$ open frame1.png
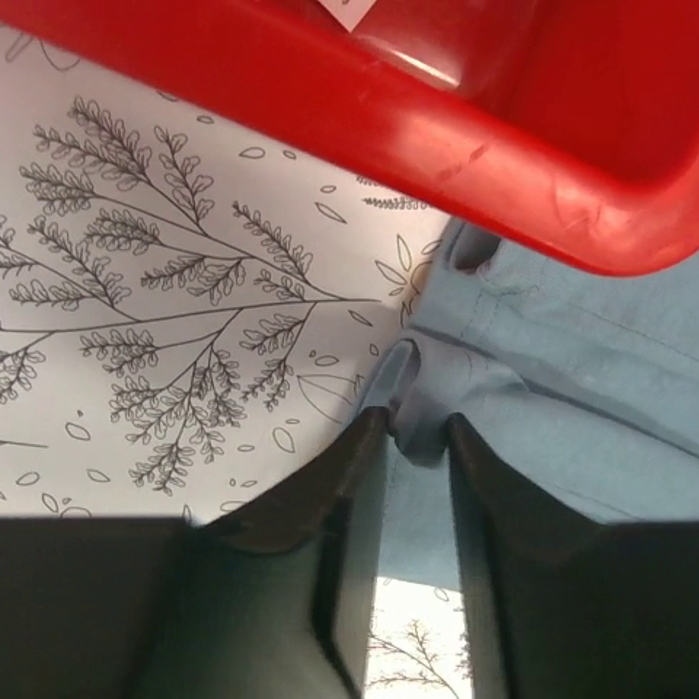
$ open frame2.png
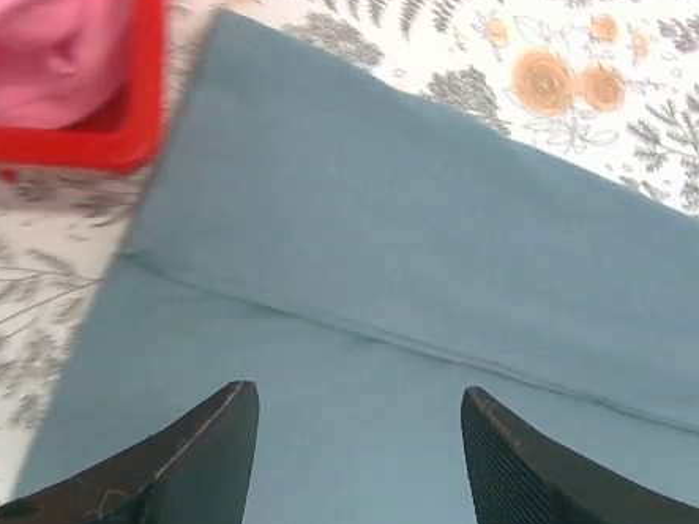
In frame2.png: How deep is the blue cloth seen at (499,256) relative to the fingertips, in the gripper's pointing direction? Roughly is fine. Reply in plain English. Something like 180 mm.
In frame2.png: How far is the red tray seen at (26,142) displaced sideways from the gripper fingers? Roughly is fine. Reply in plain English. Probably 127 mm to the left.
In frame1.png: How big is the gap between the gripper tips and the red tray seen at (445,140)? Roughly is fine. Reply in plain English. I'd put it at 89 mm.
